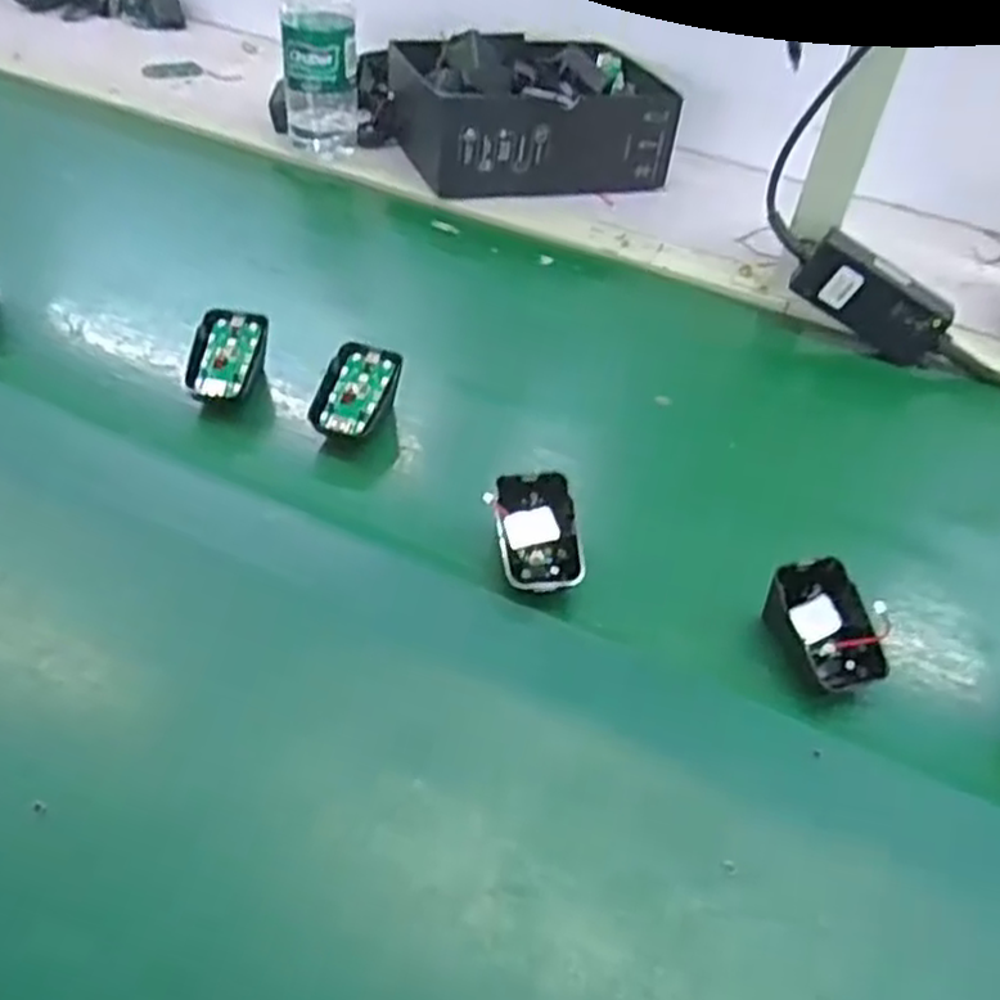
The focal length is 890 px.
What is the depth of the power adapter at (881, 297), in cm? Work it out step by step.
Edge pixels: (806, 259), (937, 347)
True size ≈ 12.0 cm
Size in the image = √((937 − 806)² + (347 − 259)²) = 158 px
Distance = focal length × true size ÷ size in the image = 890 × 12.0 ÷ 158 = 67.6 cm
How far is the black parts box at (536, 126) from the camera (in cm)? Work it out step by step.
Edge pixels: (392, 116), (683, 105)
True size ≈ 28.7 cm
Size in the image = √((683 − 392)² + (116 − 105)²) = 291 px
Distance = focal length × true size ÷ size in the image = 890 × 28.7 ÷ 291 = 87.8 cm
